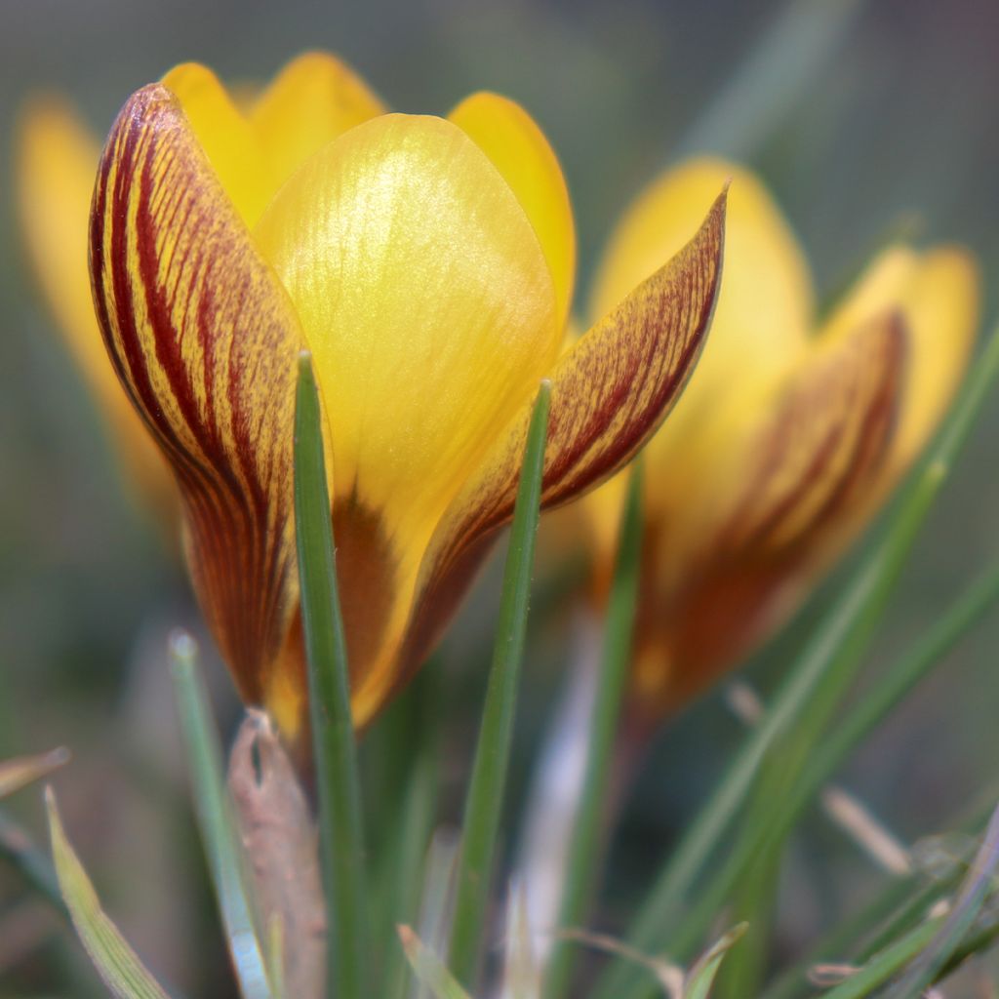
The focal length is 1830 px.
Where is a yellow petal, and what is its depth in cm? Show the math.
Pixel: (206, 374)
Edge pixels: (140, 94), (286, 723)
Span in the image = sqrt((286 - 140)^2 + (723 - 94)^2) = 646 px
Physical span ≈ 2.8 cm
Depth = focal length * physical span / span in the image = 1830 * 2.8 / 646 = 7.9 cm
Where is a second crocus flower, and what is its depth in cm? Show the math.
Pixel: (773, 427)
Edge pixels: (657, 719), (888, 248)
Span in the image = sqrt((888 - 657)^2 + (719 - 248)^2) = 525 px
Physical span ≈ 3.0 cm
Depth = focal length * physical span / span in the image = 1830 * 3.0 / 525 = 10.5 cm
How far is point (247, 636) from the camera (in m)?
0.086
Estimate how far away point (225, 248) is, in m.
0.076
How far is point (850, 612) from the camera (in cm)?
9.7
